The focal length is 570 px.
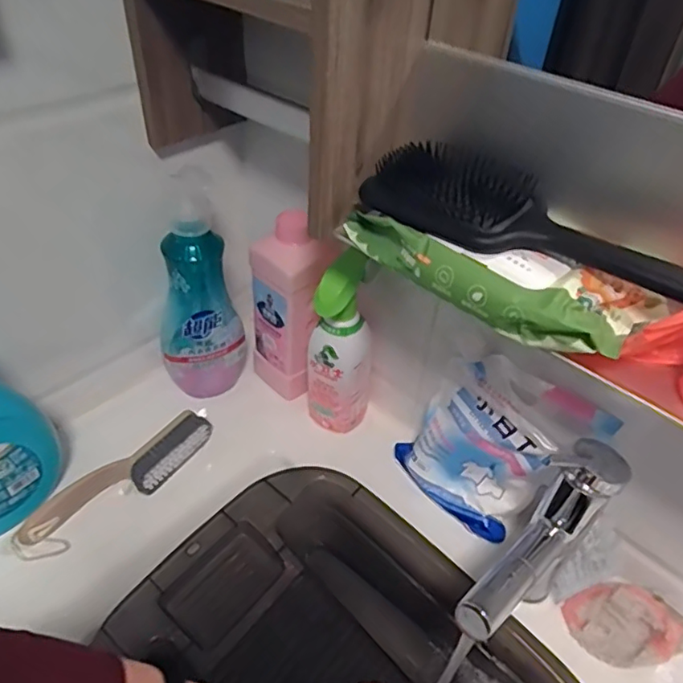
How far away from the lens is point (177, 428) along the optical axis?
2.138 feet

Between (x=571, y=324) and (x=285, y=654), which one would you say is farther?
(x=285, y=654)

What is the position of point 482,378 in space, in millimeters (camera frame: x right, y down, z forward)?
(140, 36, 564)

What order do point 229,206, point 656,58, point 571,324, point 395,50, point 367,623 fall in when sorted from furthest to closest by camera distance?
point 656,58 → point 229,206 → point 367,623 → point 395,50 → point 571,324

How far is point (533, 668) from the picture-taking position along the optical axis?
1.740ft

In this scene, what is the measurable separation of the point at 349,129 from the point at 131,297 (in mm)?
379

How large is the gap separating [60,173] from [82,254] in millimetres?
104

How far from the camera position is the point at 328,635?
0.561 m

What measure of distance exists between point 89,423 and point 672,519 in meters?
0.663

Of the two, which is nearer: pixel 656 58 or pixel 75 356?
pixel 75 356

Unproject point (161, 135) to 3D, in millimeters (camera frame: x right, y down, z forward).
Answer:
(-188, -216, 594)

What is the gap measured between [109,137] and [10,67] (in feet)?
0.349

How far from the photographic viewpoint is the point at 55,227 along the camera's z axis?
1.974 feet

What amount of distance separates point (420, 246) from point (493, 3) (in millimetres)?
265

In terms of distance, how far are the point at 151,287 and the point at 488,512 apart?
1.538 ft

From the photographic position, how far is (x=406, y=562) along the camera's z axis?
58.9 centimetres

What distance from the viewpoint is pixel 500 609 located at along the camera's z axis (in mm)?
405

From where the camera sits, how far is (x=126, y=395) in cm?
72.6

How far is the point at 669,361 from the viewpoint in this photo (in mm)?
373

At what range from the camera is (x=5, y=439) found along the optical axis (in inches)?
21.06

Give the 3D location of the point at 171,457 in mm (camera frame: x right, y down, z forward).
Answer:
(-190, 130, 635)

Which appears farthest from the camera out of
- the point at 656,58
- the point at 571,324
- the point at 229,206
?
the point at 656,58
